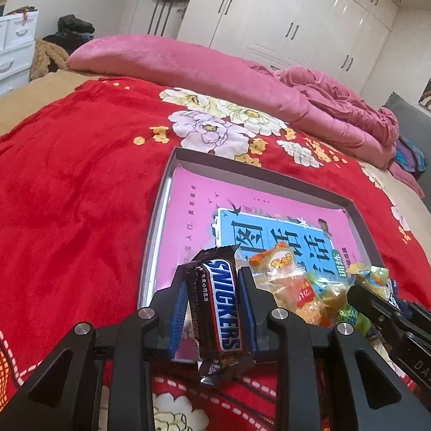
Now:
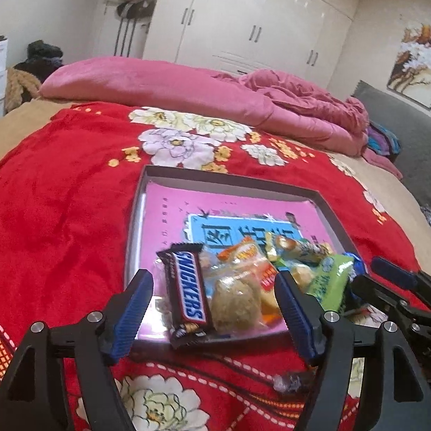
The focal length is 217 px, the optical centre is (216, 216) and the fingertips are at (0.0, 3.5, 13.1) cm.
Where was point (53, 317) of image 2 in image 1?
[51, 309]
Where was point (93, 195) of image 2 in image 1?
[113, 172]
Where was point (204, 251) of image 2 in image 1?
[236, 254]
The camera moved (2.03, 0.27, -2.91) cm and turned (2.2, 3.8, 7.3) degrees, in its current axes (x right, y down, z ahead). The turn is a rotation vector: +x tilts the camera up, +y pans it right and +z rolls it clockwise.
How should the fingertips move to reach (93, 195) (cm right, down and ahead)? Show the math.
Match in image 1: (113, 172)
Lens distortion: too large to triangulate
Depth by eye: about 24.6 cm
Right of the camera: about -15.7 cm
Down from the camera: about -2.8 cm
Offset = (right, down, depth) - fingertips = (-15.7, -2.8, 24.6) - (0.0, 3.5, 13.1) = (-15.7, -6.3, 11.5) cm
Is that point where the fingertips would close? no
